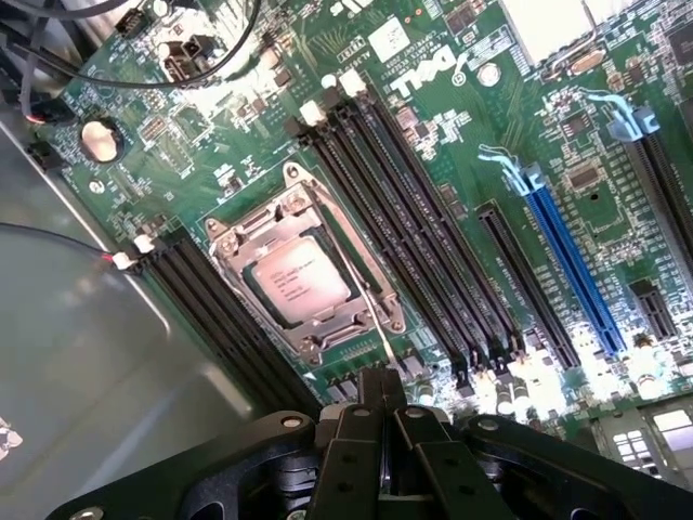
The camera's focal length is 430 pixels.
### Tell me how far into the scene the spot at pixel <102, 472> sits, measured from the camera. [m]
about 0.193 m

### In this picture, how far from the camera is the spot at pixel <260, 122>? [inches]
about 7.7 in

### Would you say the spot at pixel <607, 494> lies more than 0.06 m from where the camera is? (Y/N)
Y

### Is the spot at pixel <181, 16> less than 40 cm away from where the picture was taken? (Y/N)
Y

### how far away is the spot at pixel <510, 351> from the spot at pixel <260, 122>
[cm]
about 16.2 cm

